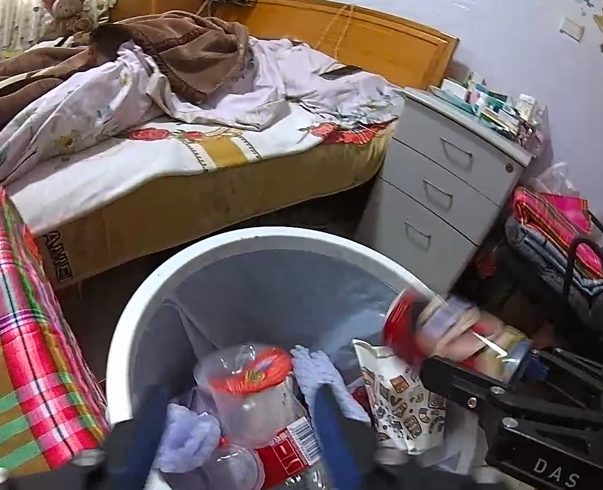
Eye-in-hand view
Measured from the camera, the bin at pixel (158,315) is 7.5 inches away.
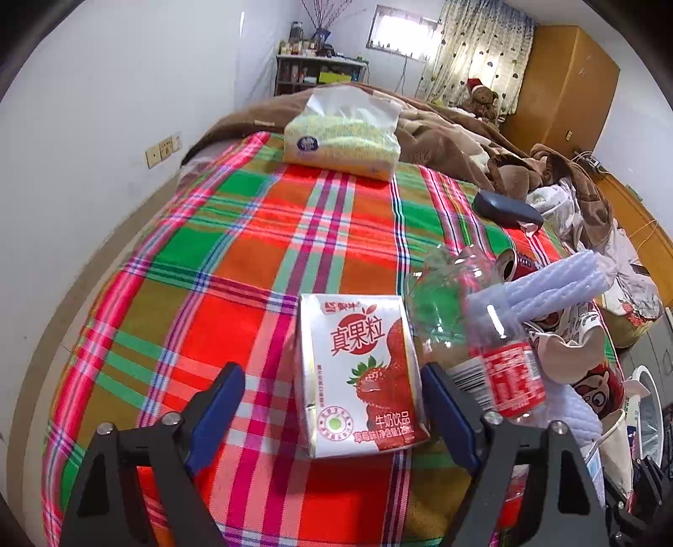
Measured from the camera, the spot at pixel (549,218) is 19.3 inches away.
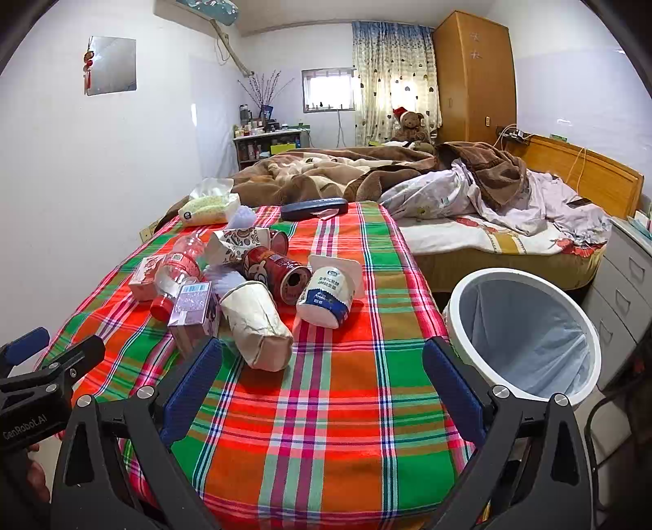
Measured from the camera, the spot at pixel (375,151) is 59.5 inches away.
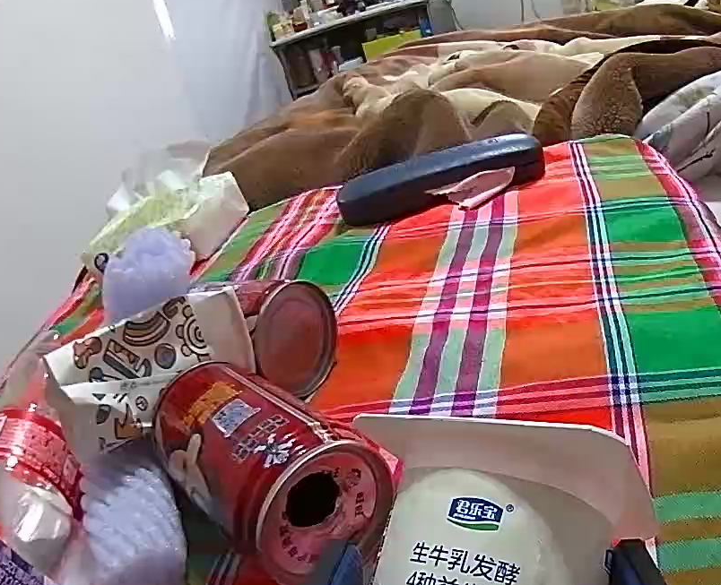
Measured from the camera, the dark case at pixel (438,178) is 14.5 inches away.
